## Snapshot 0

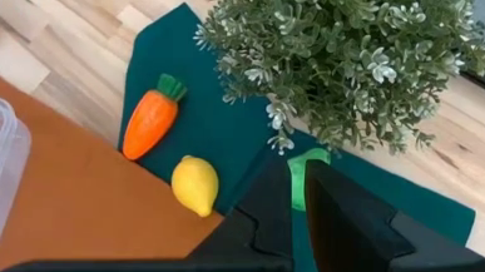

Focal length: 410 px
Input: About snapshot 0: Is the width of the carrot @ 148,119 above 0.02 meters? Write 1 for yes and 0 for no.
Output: 1
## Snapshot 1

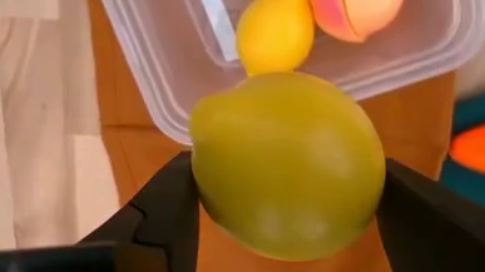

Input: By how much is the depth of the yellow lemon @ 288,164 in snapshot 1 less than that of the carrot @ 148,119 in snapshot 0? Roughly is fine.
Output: 0.32 meters
